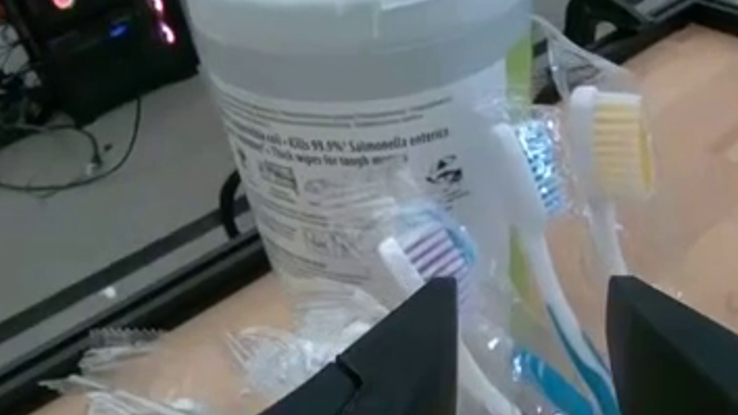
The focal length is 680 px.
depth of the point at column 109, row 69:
2330 millimetres
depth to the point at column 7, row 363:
361 millimetres
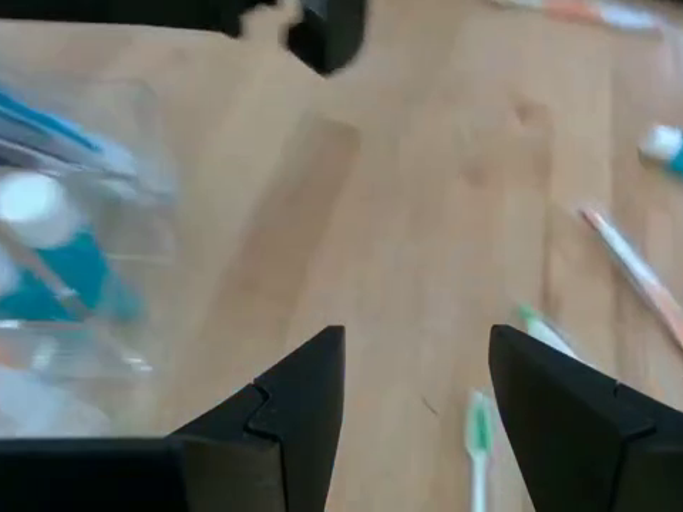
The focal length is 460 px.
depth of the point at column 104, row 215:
281 millimetres
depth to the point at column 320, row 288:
269 millimetres
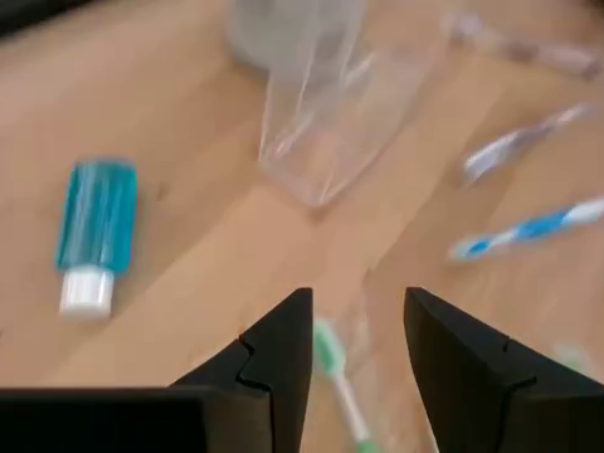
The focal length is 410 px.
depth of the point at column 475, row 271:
271 millimetres
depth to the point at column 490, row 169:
321 millimetres
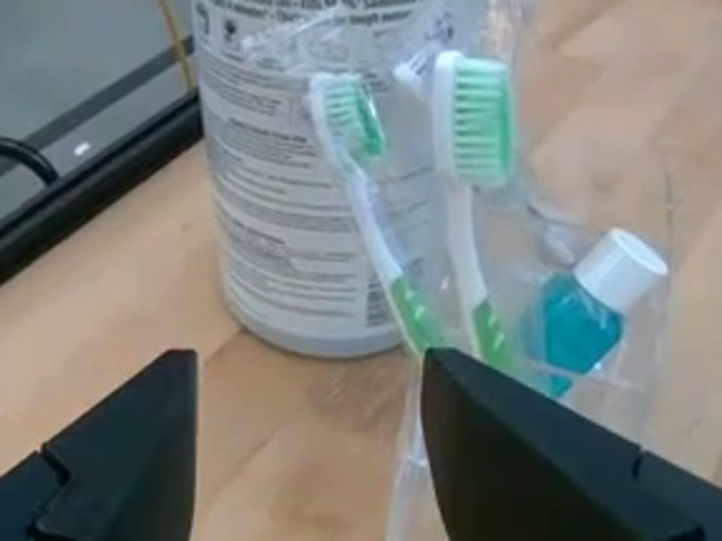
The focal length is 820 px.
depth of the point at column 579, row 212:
433 millimetres
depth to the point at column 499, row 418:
86 millimetres
